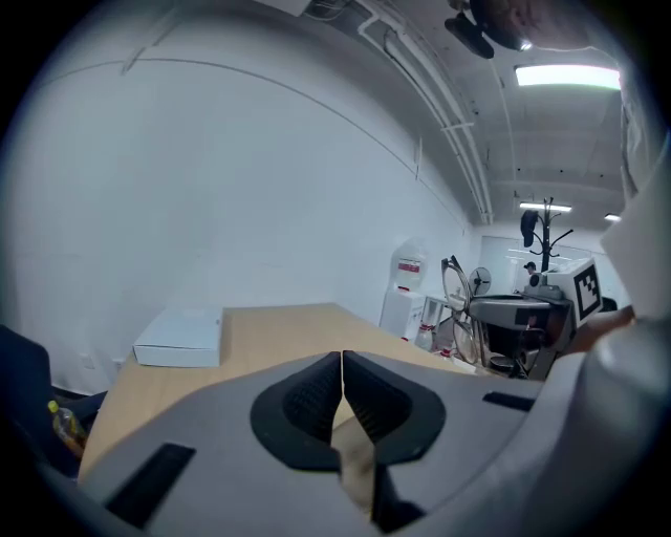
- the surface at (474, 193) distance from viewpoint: 235.4 centimeters
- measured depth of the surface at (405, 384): 6.4 centimeters
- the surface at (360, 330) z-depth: 73.4 centimeters
